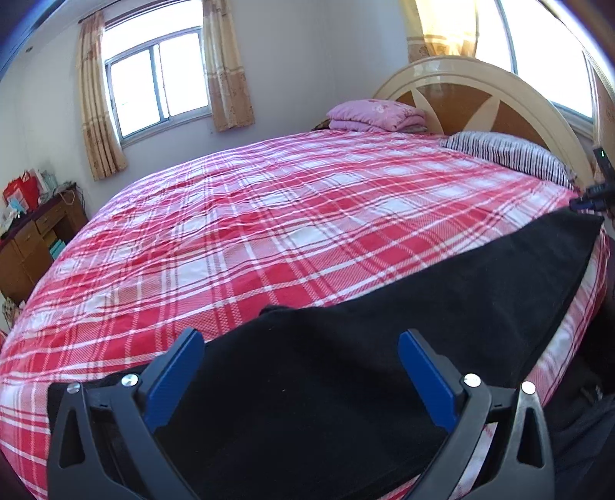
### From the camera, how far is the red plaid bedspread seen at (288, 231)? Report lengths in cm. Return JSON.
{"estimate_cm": 34.1}

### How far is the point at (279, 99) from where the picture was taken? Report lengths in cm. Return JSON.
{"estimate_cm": 187.2}

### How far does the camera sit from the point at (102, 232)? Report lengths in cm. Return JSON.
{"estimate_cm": 44.0}

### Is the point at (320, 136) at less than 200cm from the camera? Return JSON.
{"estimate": true}

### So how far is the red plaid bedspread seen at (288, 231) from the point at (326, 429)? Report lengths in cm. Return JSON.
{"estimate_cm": 26.7}

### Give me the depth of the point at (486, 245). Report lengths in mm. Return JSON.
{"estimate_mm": 235}

